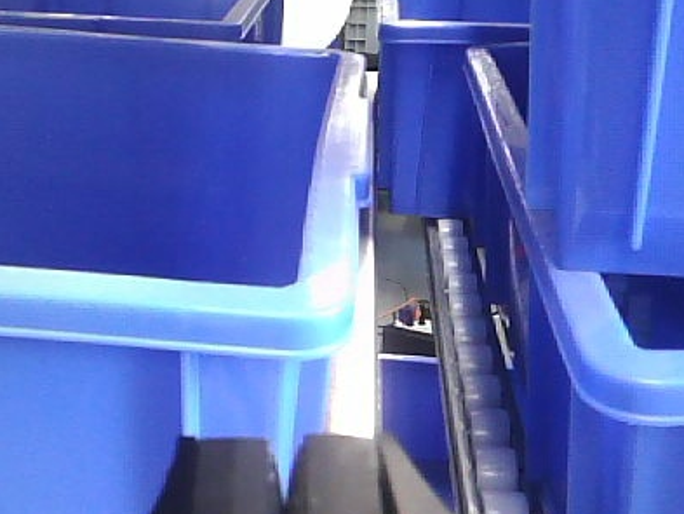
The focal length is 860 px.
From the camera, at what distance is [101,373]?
259 mm

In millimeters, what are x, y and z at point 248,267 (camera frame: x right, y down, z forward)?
(-65, 7, 595)

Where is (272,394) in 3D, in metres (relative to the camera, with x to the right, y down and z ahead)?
(-0.021, 0.042, 0.263)

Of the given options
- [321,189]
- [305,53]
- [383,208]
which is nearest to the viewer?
[321,189]

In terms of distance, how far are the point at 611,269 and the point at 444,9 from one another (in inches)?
32.04

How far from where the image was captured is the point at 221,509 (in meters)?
0.09

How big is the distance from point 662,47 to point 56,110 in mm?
402

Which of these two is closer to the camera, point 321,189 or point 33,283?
point 33,283

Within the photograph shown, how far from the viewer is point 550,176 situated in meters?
0.33

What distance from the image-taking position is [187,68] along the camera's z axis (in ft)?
1.77

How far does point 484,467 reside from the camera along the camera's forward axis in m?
0.48

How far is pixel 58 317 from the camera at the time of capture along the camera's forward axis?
244 millimetres

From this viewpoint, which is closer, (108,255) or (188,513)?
(188,513)

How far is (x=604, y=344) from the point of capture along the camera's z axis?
0.895 ft

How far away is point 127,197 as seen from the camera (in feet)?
1.89

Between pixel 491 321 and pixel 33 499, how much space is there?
39.4 cm

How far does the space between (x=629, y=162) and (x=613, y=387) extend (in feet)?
0.25
